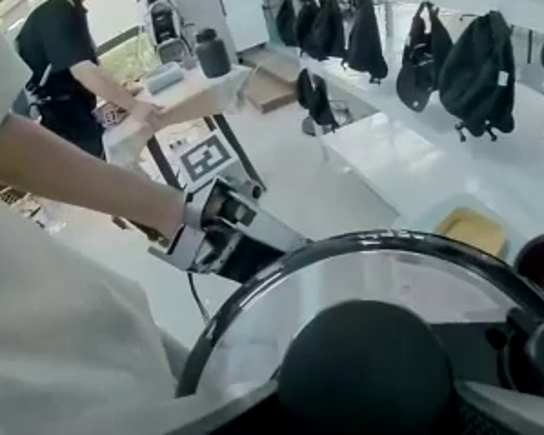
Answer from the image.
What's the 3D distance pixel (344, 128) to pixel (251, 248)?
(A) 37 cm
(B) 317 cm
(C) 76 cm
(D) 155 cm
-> D
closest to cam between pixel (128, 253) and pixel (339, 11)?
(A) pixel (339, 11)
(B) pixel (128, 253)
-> A
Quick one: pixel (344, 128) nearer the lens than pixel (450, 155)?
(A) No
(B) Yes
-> A
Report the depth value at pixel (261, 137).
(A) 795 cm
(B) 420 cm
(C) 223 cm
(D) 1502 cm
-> C
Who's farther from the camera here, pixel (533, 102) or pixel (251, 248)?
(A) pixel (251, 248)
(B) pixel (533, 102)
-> B
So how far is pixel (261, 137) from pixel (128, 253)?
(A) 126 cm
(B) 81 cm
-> A
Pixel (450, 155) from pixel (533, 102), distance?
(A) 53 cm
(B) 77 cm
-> A
